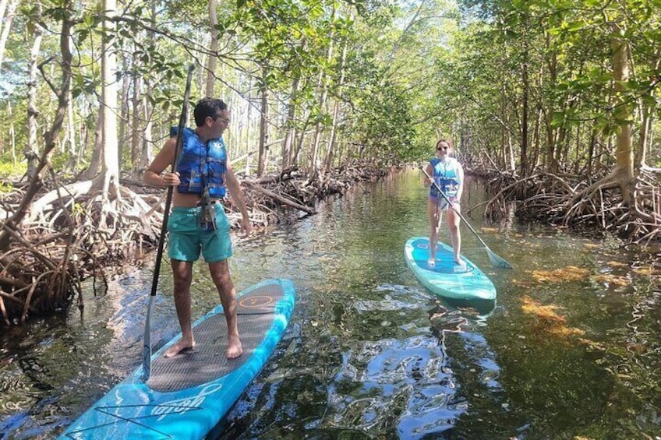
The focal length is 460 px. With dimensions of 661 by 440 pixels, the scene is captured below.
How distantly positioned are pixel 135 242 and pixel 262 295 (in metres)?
4.12

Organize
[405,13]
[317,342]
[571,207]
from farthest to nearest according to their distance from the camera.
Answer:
[405,13] > [571,207] > [317,342]

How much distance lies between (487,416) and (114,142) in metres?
7.17

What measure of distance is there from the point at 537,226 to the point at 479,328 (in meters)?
7.49

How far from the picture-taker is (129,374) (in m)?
3.34

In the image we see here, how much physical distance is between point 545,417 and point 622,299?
121 inches

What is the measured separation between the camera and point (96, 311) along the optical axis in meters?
4.89

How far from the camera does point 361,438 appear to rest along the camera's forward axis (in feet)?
8.89

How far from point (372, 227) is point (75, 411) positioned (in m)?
8.47

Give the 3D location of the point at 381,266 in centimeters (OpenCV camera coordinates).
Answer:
(78, 71, 696)

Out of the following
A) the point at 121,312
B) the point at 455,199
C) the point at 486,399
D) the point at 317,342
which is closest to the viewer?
the point at 486,399

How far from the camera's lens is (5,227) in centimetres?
434

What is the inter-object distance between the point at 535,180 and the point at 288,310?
475 inches

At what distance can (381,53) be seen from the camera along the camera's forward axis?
2670 cm

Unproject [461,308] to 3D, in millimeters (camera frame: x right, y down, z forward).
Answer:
(1389, 946, 4863)

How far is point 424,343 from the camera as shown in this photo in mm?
4039

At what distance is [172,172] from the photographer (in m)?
2.97

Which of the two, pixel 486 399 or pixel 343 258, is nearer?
pixel 486 399

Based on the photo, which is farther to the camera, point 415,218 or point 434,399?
point 415,218

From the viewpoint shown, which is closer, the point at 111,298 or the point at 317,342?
the point at 317,342

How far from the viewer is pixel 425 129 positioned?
40.4 m

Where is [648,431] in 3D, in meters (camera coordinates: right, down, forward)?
(1.89, 1.25, 2.71)

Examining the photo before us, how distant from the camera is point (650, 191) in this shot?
929 cm
